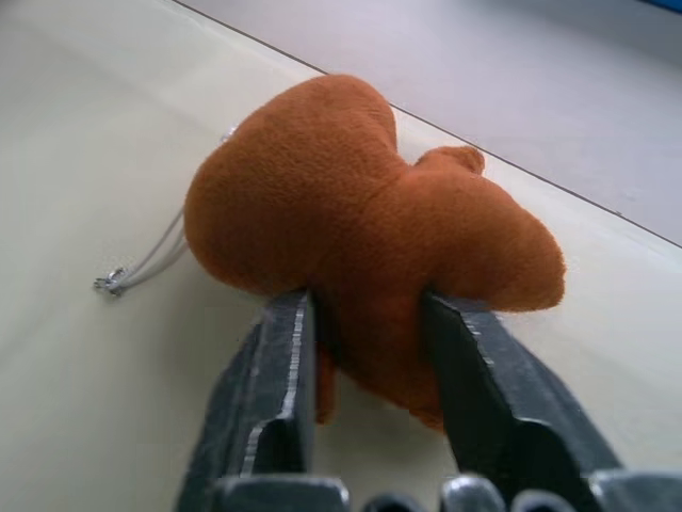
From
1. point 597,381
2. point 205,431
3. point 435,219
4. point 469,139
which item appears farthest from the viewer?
point 469,139

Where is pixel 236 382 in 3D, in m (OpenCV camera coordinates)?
(-0.016, 0.020, 0.065)

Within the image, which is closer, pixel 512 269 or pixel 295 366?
pixel 295 366

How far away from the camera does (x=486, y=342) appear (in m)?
0.07

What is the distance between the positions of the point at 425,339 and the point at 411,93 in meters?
0.13

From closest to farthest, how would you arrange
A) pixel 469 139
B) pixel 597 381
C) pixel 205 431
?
pixel 205 431 → pixel 597 381 → pixel 469 139

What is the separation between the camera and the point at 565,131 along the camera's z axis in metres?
0.18

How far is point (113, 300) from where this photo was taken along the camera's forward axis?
12.8 cm

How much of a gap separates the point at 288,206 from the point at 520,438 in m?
0.06

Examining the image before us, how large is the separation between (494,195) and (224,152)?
0.06 meters

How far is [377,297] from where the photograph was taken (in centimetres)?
8.8

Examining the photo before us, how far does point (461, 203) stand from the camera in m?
0.09

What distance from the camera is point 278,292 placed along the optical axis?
9.5 cm

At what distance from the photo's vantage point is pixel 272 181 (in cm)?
9.1

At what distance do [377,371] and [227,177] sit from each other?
54 millimetres

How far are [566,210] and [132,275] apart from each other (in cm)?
15.2

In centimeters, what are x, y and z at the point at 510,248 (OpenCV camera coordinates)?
(3.8, -0.2, 9.3)

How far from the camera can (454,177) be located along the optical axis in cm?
9.4

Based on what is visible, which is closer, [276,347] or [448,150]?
[276,347]

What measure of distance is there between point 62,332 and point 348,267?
9.3 cm

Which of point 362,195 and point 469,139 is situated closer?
point 362,195

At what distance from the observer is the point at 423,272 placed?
8.7 centimetres

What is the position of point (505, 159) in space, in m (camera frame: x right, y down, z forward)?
(0.067, -0.038, 0.167)
